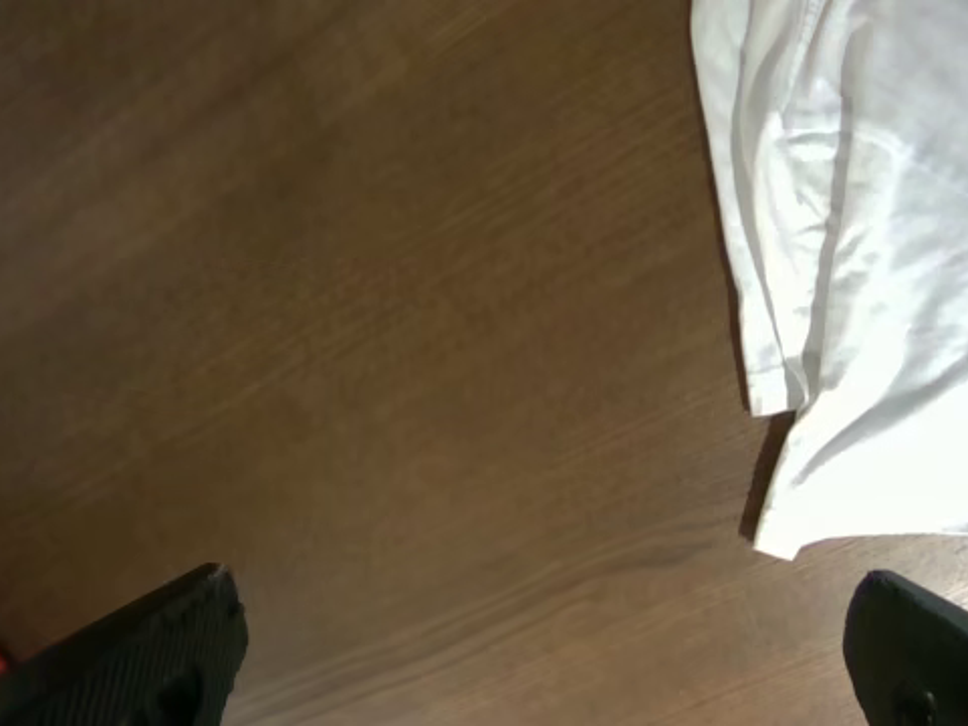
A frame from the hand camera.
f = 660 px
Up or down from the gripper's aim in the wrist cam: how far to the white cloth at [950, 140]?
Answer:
up 4.1 centimeters
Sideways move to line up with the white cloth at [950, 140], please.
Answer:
right 17.6 centimeters
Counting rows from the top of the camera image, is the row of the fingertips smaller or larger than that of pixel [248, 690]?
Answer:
smaller
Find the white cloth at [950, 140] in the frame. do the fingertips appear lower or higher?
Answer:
lower
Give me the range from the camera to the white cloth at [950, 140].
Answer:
28.3 centimeters
